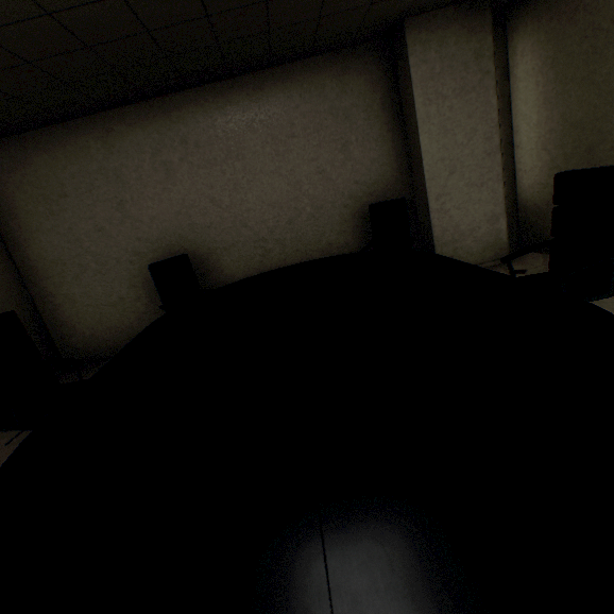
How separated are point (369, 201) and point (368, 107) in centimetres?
114

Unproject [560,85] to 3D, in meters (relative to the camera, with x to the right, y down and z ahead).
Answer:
(2.70, -2.38, 3.63)

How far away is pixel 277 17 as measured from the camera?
301 cm

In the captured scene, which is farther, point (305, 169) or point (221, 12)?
point (305, 169)

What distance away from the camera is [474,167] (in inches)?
166

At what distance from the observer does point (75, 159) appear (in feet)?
13.7

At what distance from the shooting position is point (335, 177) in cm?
449

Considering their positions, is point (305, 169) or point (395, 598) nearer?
point (395, 598)

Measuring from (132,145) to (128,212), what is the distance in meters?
0.83

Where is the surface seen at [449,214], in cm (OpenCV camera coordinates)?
(182, -120, 435)

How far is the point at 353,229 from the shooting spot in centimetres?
471

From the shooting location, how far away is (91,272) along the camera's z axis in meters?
4.58

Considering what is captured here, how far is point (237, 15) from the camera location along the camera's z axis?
2.82 m

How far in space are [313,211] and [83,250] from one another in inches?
123

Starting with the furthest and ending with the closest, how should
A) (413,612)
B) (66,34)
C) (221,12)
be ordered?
(221,12), (66,34), (413,612)

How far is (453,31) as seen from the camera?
377 cm

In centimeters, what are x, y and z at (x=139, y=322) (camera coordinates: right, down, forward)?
(-239, 20, 483)

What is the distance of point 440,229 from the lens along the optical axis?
14.4ft

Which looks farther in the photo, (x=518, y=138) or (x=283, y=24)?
(x=518, y=138)

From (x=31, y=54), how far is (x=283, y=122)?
250cm

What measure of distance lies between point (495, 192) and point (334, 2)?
282 centimetres

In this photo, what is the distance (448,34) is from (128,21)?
3314 millimetres

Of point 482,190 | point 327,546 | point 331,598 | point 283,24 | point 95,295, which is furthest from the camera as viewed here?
point 95,295
